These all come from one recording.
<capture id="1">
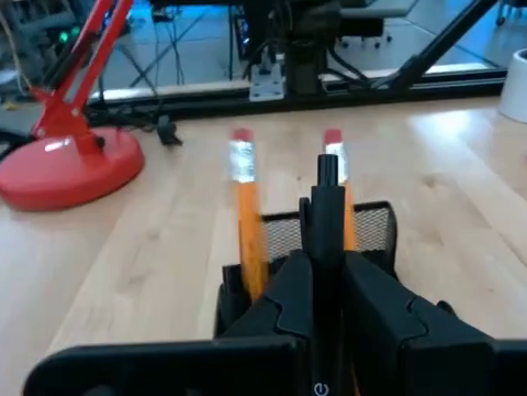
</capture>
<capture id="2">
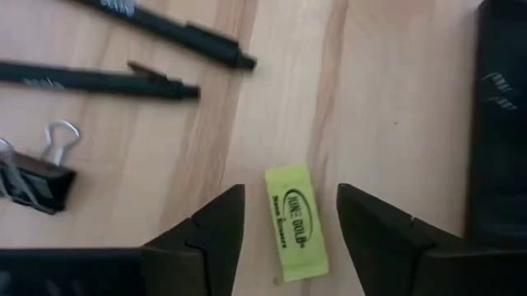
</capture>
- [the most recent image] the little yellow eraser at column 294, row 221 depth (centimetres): 11.9
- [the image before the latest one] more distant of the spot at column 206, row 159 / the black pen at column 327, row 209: spot at column 206, row 159
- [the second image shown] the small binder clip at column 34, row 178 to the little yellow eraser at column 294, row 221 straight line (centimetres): 11.1
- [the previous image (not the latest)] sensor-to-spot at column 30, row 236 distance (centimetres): 33.4
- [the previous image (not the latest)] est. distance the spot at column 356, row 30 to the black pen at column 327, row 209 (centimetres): 86.1
